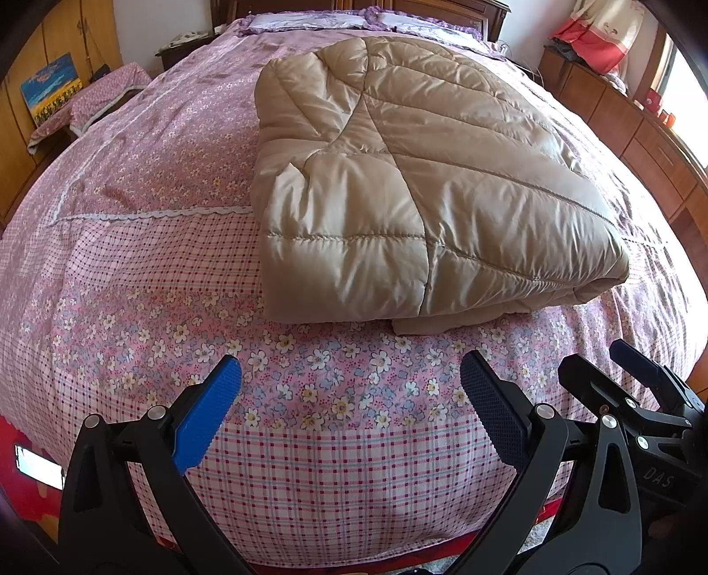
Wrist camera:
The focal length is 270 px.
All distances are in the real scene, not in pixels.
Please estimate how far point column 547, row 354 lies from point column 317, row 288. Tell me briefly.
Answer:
Looks like 157 mm.
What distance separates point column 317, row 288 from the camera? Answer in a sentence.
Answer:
I'd estimate 101 mm.
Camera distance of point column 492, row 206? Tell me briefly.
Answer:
Approximately 98 mm.
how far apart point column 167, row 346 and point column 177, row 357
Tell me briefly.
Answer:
roughly 11 mm
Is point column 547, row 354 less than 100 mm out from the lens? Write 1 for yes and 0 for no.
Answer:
0
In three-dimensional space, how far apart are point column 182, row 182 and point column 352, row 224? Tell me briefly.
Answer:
roughly 220 mm
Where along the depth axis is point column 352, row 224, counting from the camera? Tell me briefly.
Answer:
About 98 mm from the camera.
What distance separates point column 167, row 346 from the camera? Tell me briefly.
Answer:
133 mm from the camera.
